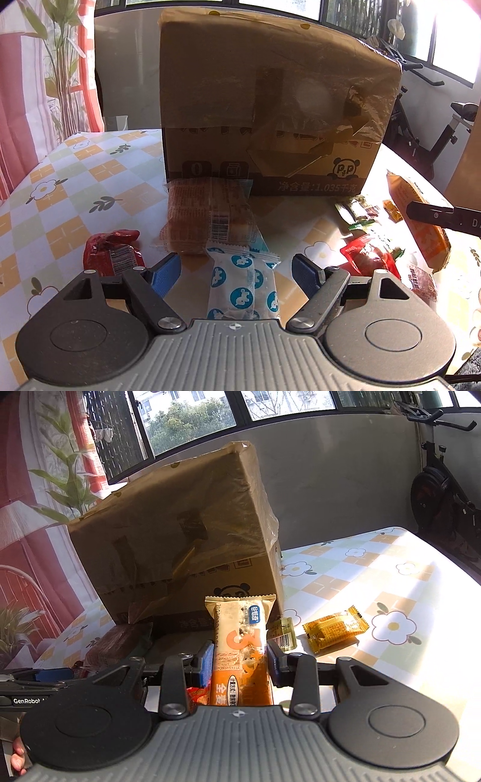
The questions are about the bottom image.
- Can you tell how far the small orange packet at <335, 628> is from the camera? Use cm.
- 22.5 cm
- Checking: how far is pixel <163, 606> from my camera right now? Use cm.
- 30.8 cm
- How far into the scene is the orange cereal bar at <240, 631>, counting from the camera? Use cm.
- 13.2 cm
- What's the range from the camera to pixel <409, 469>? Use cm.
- 114.6 cm
